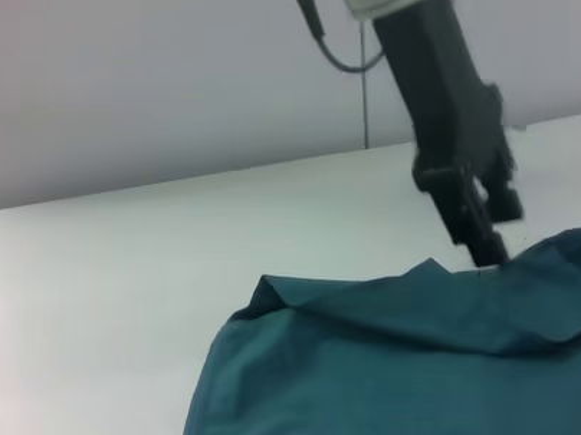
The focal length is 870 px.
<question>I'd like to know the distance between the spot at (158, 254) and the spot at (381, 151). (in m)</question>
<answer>0.276 m</answer>
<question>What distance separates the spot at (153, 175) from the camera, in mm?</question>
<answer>847 mm</answer>
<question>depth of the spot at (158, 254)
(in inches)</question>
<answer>27.4 in</answer>
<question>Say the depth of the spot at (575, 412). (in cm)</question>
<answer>46.7 cm</answer>
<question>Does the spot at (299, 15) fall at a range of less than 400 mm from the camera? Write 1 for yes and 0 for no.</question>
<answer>0</answer>
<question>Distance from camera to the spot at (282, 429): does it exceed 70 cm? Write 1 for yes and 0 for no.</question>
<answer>0</answer>
